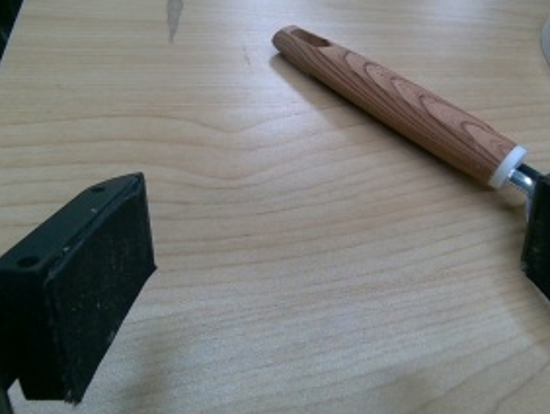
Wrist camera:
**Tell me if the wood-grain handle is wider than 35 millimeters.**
no

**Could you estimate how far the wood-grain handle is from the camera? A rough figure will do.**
159 millimeters

